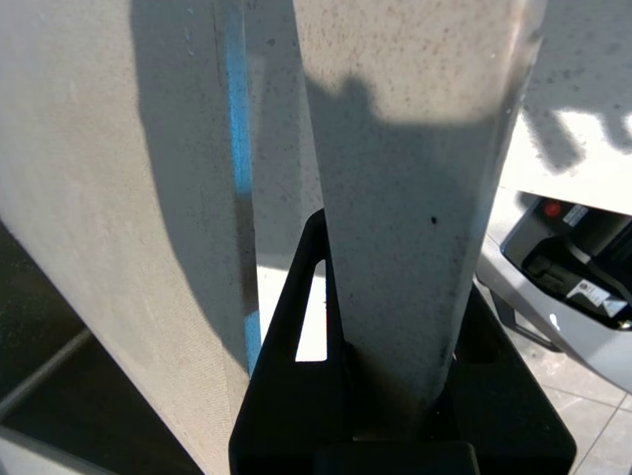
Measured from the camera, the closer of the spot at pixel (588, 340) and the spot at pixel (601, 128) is the spot at pixel (601, 128).
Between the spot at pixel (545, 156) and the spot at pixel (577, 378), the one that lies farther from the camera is the spot at pixel (577, 378).
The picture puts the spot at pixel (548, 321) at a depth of one hundred centimetres.
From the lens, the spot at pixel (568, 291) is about ninety-five centimetres away.
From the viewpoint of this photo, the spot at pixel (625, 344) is ninety-three centimetres away.
